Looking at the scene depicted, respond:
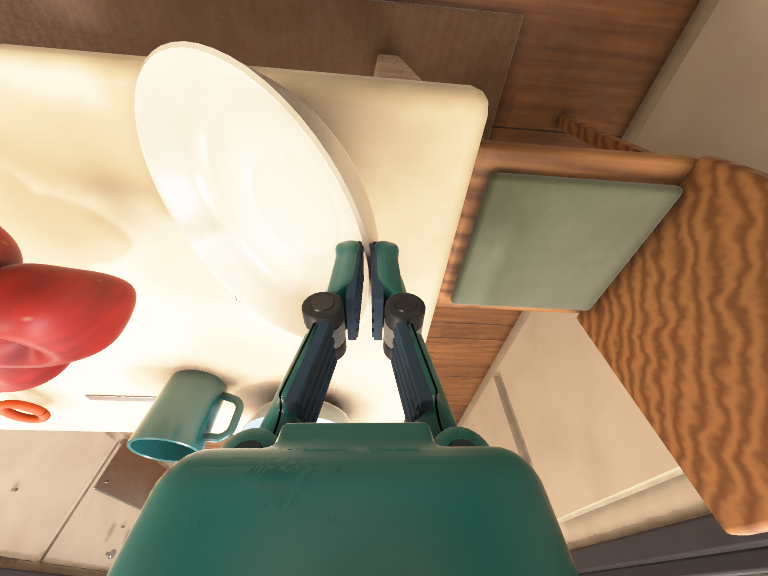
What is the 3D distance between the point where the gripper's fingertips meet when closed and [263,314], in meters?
0.14

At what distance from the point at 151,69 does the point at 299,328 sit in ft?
0.56

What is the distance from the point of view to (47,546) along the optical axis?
5.756 feet

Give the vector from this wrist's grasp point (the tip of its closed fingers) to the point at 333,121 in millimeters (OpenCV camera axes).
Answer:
(-27, -113, 63)

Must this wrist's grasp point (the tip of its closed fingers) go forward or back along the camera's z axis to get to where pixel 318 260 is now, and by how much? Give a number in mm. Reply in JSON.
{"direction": "forward", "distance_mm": 81}

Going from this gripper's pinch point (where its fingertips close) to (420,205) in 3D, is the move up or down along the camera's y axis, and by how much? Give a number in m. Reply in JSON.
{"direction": "up", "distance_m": 0.066}

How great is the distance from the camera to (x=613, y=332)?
643mm

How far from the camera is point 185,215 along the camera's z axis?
217 millimetres

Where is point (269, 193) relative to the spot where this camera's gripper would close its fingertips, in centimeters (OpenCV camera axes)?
(-7.4, -6.3, 6.6)

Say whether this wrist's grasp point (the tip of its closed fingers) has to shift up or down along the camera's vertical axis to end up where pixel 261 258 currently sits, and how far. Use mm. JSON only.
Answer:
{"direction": "up", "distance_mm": 20}

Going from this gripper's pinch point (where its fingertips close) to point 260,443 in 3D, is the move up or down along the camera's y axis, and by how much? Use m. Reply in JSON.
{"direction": "down", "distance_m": 0.040}

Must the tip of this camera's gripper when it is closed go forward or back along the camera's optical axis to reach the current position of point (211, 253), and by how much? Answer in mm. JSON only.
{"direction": "forward", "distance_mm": 97}

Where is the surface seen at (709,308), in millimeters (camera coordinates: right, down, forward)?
(537, 34, 465)

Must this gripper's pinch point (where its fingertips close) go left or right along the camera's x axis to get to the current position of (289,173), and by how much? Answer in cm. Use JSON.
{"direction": "left", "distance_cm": 5.2}

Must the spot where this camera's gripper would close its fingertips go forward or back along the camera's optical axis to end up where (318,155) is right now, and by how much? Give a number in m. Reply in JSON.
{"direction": "forward", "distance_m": 0.019}

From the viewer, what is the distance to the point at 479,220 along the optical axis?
0.54 meters

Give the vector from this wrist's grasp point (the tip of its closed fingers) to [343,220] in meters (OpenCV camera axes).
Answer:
(-0.017, -0.037, 0.041)

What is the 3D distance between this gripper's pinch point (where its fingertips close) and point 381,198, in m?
0.12

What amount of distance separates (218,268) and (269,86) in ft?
0.56

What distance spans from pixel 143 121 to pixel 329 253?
0.13 m
